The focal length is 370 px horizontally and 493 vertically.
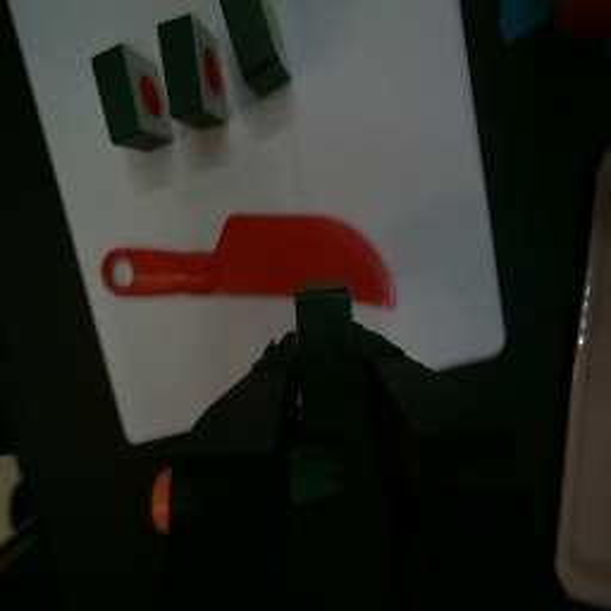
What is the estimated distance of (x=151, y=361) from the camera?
0.264 metres

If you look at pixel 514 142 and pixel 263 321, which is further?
pixel 263 321

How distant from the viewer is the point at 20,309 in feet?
0.896

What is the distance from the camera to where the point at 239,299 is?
0.808ft

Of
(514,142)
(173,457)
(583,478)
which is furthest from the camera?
(173,457)

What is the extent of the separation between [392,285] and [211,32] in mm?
158

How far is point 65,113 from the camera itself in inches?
9.62

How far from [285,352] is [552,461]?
20.3 centimetres

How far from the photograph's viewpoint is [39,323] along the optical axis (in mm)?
273

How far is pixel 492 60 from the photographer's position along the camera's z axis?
0.660 ft

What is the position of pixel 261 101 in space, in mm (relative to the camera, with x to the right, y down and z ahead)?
(-28, -92, 224)

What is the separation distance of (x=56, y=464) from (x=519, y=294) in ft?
1.133

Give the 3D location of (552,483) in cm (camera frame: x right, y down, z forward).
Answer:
(15.4, 8.3, 23.3)

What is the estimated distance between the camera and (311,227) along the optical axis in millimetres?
231

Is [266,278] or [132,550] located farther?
[132,550]

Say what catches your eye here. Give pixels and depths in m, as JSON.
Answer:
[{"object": "red knife", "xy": [239, 258], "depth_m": 0.241}]

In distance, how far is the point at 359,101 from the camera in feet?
0.705

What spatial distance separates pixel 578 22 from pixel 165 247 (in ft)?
0.812
